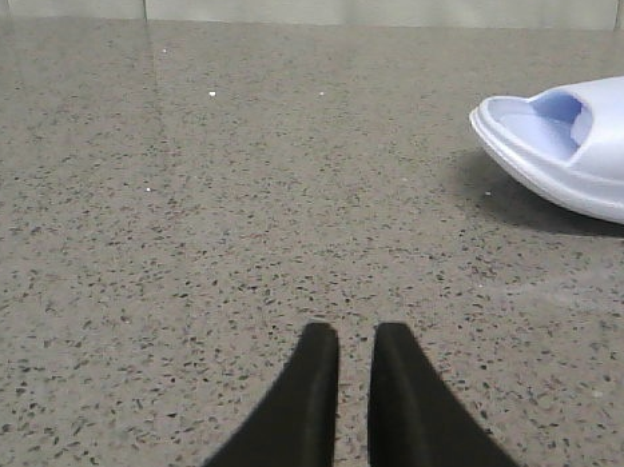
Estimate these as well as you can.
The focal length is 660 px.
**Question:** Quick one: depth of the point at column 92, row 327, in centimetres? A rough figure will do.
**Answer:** 24 cm

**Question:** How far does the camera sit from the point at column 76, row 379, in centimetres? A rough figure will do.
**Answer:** 22 cm

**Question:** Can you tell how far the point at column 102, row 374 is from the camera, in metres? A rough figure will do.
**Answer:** 0.22 m

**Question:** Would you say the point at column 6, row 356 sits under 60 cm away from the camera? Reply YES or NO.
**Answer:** YES

